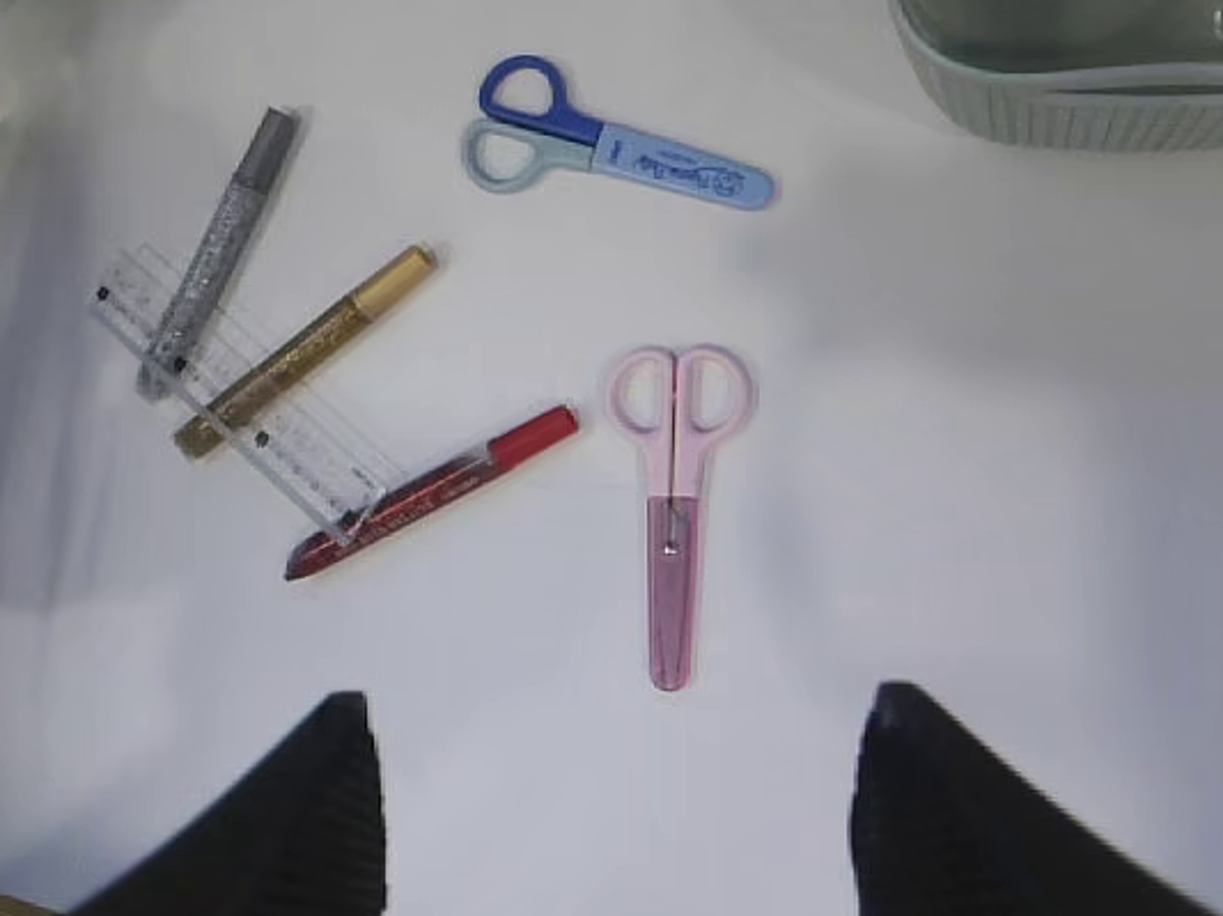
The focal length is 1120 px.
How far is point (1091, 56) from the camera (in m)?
0.374
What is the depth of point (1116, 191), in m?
0.369
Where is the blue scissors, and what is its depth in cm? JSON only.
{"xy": [563, 136], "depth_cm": 42.8}
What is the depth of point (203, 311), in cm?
46.8
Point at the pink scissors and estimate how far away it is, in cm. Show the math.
Location: (675, 444)
Opposite edges: (681, 352), (681, 687)
Size in pixels = 687 - 352 = 335 px
Actual size: about 12.1 cm
Depth = focal length * actual size / size in pixels = 1120 * 12.1 / 335 = 40.5 cm
